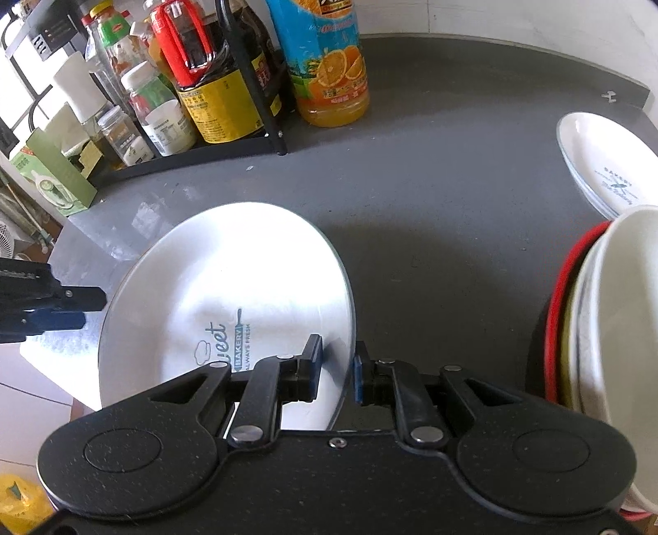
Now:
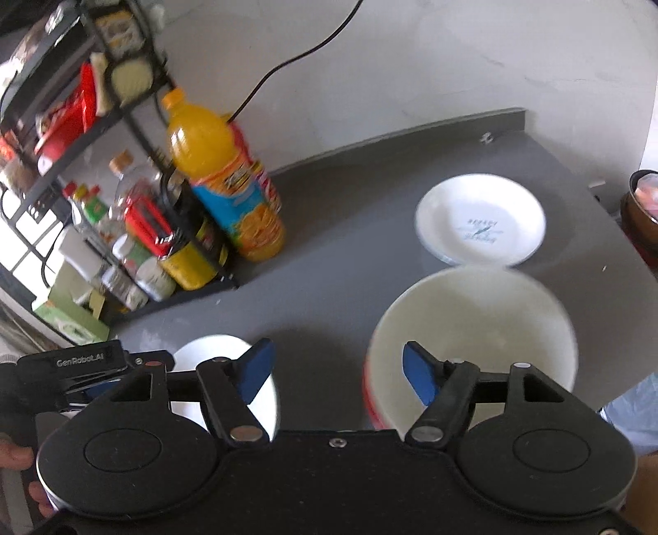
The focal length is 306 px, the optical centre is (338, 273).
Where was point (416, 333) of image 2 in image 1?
[618, 281]
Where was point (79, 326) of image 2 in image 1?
[59, 184]
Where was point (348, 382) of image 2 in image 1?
[447, 330]
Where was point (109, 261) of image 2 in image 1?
[114, 102]
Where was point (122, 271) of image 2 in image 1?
[127, 113]
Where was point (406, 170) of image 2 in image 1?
[526, 87]
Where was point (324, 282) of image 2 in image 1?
[421, 172]
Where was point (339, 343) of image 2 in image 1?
[439, 264]
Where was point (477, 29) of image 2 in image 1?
out of view
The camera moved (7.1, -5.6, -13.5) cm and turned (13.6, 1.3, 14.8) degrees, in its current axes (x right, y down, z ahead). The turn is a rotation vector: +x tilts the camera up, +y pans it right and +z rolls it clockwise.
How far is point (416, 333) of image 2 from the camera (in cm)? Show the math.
Same point in image 1: (618, 281)
Lens distortion: too large to triangulate
Depth ~ 24.2 cm
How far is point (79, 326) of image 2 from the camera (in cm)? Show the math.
Same point in image 1: (59, 184)
Lens distortion: too large to triangulate
Depth ~ 43.6 cm
